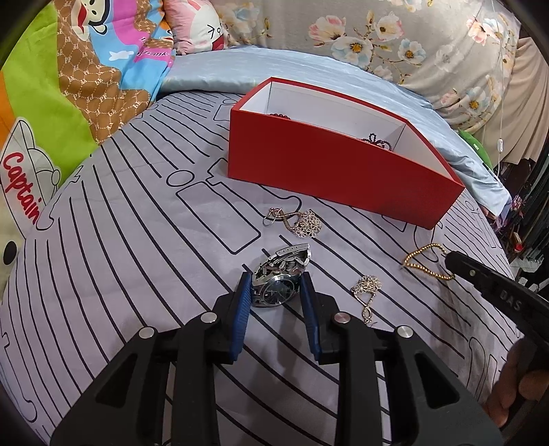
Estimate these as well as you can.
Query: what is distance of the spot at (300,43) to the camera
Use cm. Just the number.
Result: 79.9
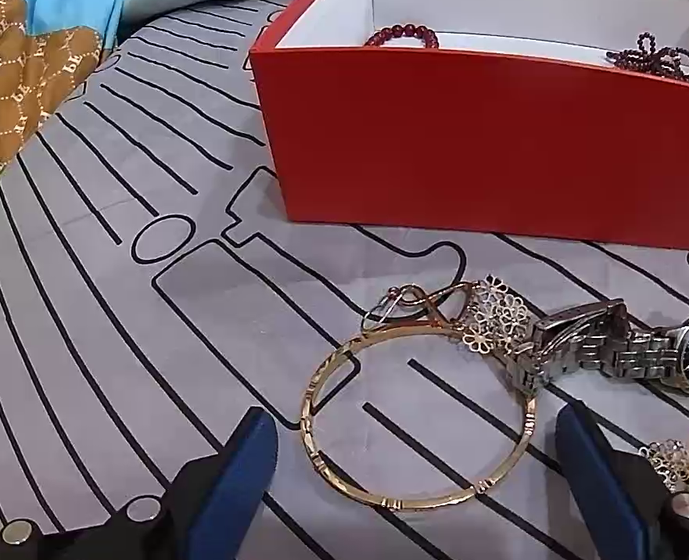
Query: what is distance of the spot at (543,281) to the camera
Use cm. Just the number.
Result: 14.3
